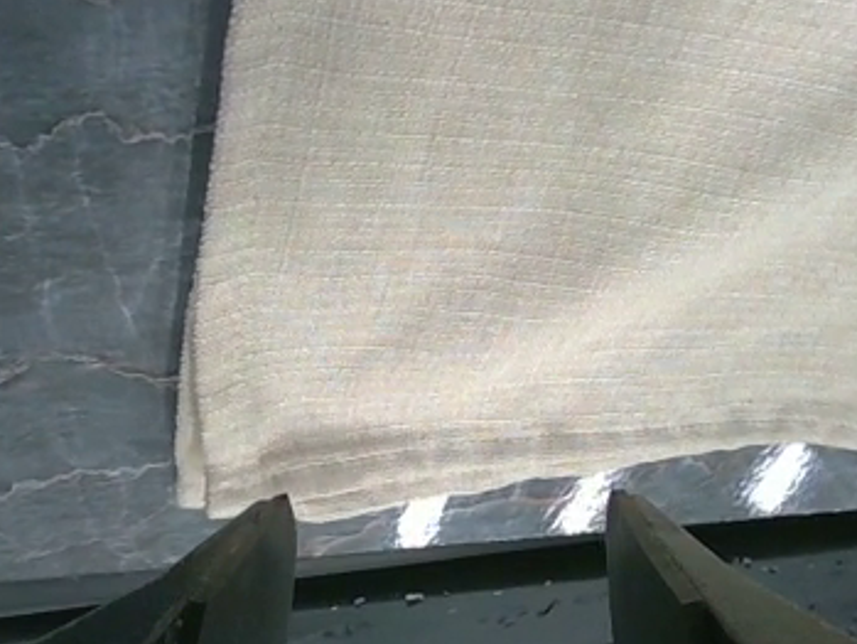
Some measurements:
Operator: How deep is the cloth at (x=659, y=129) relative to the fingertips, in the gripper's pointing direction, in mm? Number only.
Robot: 90
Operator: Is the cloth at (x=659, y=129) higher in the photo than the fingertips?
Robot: yes
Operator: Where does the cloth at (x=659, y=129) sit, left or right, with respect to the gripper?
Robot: right
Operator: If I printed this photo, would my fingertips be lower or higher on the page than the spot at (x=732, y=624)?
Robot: higher
